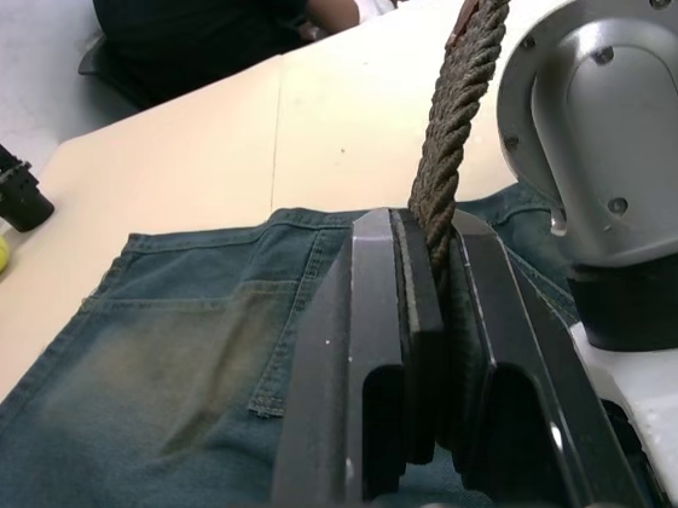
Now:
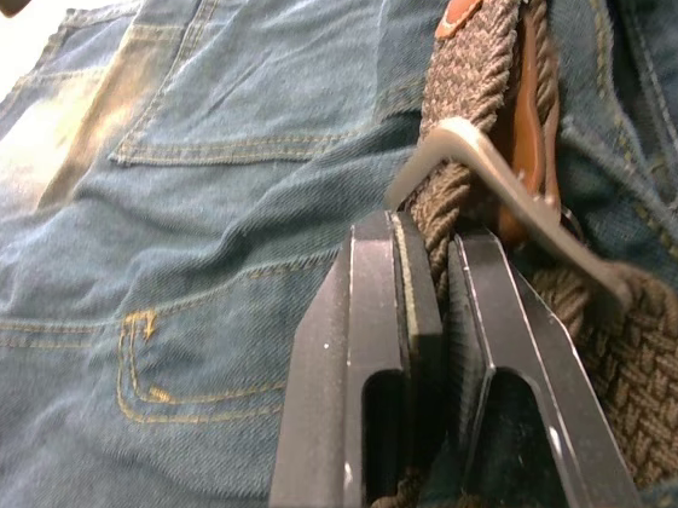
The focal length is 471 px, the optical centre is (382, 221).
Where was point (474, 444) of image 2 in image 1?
on the gripper
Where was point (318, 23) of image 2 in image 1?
hidden
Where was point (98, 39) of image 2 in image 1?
[174, 269]
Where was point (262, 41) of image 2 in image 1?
hidden
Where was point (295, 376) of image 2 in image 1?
on the gripper
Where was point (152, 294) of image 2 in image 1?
out of view
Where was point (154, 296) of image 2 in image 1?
out of view
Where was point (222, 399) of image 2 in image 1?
out of view
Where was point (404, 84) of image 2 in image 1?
hidden
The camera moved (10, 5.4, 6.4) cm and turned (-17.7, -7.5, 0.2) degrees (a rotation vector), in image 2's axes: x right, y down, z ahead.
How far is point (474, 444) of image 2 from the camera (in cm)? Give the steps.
Match in image 1: it moves with the camera, so can't triangulate
Depth by eye ~ 6.2 cm
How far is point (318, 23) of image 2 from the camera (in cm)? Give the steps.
Match in image 1: hidden, so can't triangulate
Depth by eye ~ 23.8 cm
